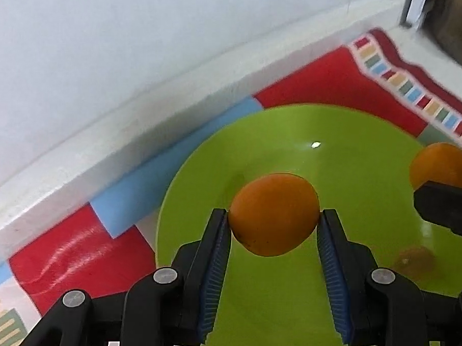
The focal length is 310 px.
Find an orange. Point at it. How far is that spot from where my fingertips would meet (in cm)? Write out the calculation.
Where the fingertips would meet: at (272, 219), depth ≈ 13.1 cm
Orange: at (275, 211), depth ≈ 10.8 cm
Forward = object depth - fingertip depth = 10.8 - 13.1 = -2.3 cm
Right of the fingertips ≈ 0.1 cm
Down from the fingertips ≈ -0.9 cm
Straight-line distance = √(forward² + right² + down²) = √((-2.3)² + 0.1² + (-0.9)²) = 2.5 cm
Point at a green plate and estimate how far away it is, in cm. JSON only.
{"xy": [275, 340], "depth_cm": 15.2}
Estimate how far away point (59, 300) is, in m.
0.06
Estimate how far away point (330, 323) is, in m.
0.16
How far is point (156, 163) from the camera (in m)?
0.22
